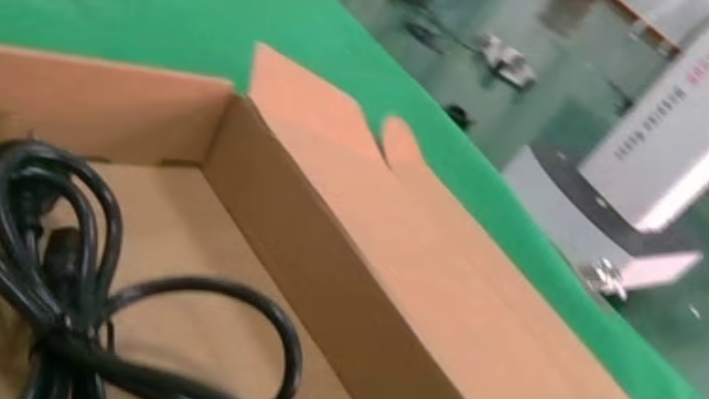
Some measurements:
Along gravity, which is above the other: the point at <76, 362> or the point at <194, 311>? The point at <76, 362>.
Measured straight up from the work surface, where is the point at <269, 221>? Roughly 1.8 cm.
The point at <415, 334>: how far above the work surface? Roughly 4.8 cm.
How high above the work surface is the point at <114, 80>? Roughly 4.8 cm.
